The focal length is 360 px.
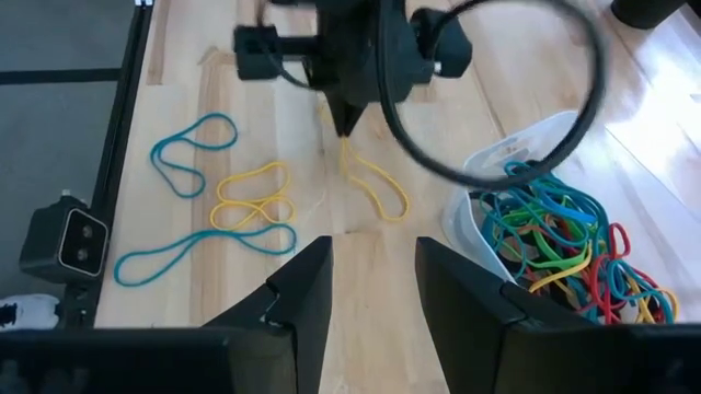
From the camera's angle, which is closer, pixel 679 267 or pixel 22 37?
pixel 679 267

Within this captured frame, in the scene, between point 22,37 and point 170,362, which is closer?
point 170,362

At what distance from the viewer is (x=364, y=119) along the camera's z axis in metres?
0.369

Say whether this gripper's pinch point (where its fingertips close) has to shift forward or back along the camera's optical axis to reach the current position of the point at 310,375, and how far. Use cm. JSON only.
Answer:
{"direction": "back", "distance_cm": 3.8}

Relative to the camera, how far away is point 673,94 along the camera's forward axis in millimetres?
419

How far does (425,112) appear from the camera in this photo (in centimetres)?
38.1

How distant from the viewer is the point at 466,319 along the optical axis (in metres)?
0.075

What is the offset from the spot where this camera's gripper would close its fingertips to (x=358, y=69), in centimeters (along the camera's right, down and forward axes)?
(-0.4, -10.1, 12.7)

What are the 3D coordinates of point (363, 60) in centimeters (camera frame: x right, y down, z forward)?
(0.9, -8.7, 23.1)

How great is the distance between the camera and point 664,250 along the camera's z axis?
0.327 meters

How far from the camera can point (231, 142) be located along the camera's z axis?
345mm

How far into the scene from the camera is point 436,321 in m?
0.091

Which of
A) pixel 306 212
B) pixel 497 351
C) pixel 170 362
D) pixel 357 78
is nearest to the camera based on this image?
pixel 170 362

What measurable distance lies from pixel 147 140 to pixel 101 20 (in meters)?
1.645

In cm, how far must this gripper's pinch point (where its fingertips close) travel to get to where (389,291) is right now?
19.4

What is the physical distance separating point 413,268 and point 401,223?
42 mm

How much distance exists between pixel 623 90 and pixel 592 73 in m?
0.040

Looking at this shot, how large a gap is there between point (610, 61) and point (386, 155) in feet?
1.069

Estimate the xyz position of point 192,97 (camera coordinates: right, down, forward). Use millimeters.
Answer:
(-162, -100, 366)

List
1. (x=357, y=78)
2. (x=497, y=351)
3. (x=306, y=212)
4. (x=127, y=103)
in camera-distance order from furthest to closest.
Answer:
(x=127, y=103), (x=306, y=212), (x=357, y=78), (x=497, y=351)

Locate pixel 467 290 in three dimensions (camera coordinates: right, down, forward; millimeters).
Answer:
(24, 20, 74)

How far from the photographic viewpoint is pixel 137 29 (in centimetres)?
40.4

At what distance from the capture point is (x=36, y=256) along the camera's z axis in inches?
9.14

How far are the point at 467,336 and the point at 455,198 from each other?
0.267m

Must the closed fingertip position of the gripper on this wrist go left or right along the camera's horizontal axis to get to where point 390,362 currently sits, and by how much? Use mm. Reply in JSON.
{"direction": "right", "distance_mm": 21}

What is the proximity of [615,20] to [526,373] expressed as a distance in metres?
0.595

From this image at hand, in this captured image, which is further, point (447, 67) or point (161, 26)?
point (161, 26)
